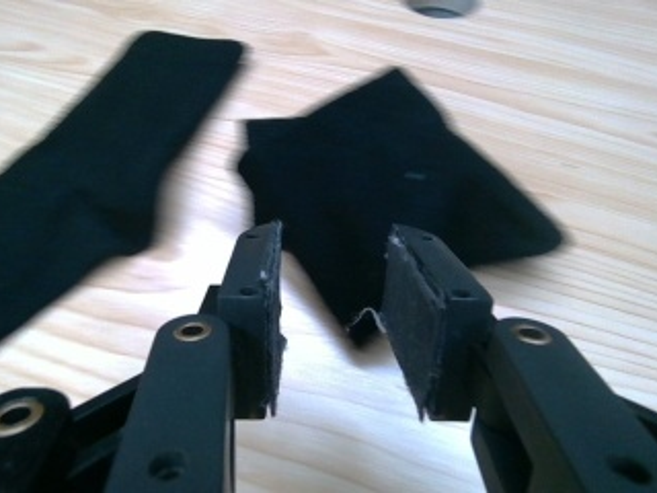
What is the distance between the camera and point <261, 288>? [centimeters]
About 7.4 cm.
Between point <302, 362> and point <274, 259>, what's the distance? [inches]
About 2.8 in.
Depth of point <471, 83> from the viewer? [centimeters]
About 24.3 cm.
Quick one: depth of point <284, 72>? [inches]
About 9.7 in.
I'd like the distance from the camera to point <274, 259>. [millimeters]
About 87 mm.
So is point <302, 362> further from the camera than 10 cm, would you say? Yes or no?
Yes.
